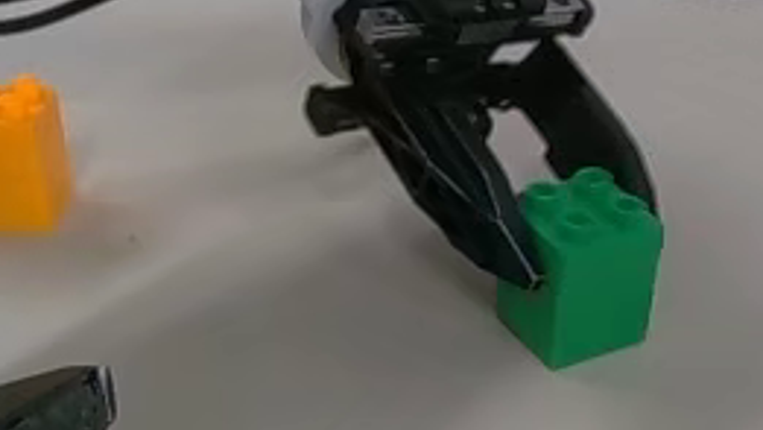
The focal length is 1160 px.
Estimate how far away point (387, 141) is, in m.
0.326
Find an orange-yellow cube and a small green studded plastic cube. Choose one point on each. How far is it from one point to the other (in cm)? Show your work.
Orange-yellow cube: pixel (1, 153), depth ≈ 35.0 cm
Small green studded plastic cube: pixel (600, 238), depth ≈ 29.9 cm
Offset in the image plane ≈ 17.8 cm
Depth offset = 35.0 - 29.9 = 5.1 cm
Total distance = √(offset in the image plane² + depth offset²) = √(17.8² + 5.1²) = 18.5 cm
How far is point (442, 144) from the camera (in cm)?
30.6
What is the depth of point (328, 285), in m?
0.365
